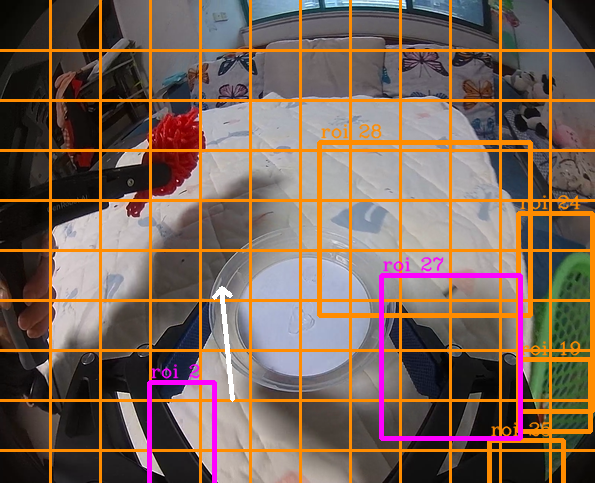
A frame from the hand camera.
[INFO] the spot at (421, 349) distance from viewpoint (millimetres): 72
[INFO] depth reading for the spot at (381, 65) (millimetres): 724
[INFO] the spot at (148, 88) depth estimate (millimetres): 1303
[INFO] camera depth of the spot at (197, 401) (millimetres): 117
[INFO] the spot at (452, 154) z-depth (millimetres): 234
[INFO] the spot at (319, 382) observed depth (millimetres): 94
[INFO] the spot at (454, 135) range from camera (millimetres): 262
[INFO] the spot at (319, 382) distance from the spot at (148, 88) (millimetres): 2215
